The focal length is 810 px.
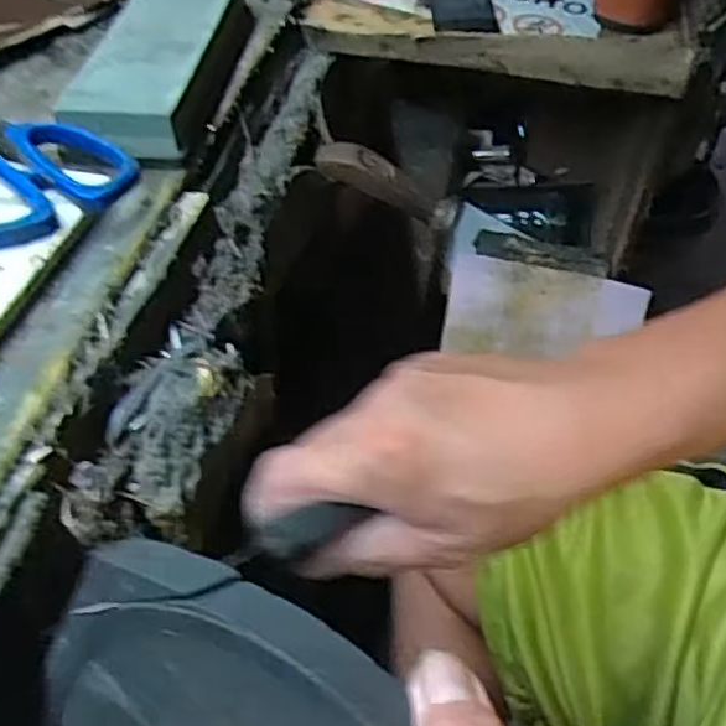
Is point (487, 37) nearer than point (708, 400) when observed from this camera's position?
No

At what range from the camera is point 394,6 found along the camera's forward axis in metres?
0.600

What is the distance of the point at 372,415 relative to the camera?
0.970 ft

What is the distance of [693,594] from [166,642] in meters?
0.314

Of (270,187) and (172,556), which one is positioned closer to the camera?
(172,556)

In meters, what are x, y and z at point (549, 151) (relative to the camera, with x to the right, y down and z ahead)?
(0.194, -0.219, 0.818)

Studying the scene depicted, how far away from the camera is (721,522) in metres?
0.452

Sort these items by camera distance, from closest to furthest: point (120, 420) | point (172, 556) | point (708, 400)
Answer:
point (172, 556), point (708, 400), point (120, 420)

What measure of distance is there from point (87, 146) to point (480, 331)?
1.463 feet

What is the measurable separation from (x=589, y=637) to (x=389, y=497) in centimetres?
24.1

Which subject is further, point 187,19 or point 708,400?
point 187,19

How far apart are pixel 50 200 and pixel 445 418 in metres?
0.224

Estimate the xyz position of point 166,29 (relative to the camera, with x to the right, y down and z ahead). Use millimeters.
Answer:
(-111, -190, 462)

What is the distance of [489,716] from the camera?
0.221 m

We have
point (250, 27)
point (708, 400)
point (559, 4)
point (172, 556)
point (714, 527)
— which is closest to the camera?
point (172, 556)

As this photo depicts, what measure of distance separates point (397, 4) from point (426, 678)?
51.6cm

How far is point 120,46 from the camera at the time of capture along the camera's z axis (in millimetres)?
448

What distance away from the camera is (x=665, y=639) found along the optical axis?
1.441ft

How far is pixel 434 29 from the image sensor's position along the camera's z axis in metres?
0.559

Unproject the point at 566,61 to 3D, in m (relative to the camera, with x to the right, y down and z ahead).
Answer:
(0.143, -0.211, 0.548)

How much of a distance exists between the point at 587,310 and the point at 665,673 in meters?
0.376

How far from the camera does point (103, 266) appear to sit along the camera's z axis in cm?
37.5

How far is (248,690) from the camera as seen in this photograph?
0.239 meters
